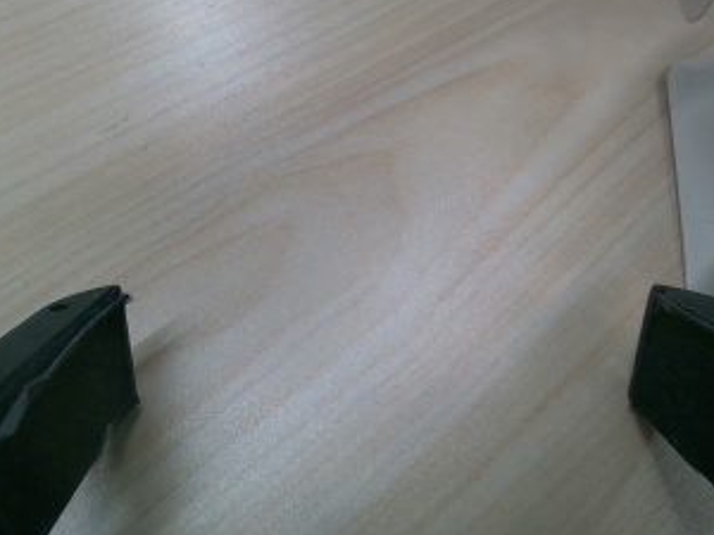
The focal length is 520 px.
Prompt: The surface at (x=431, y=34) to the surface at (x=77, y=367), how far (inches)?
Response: around 5.0in

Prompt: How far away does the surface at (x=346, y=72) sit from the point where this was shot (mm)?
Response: around 140mm

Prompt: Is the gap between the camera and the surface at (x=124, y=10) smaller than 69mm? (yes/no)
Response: no

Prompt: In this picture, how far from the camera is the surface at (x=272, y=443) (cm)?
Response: around 9.6cm

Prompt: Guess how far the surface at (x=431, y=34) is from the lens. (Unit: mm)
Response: around 148mm

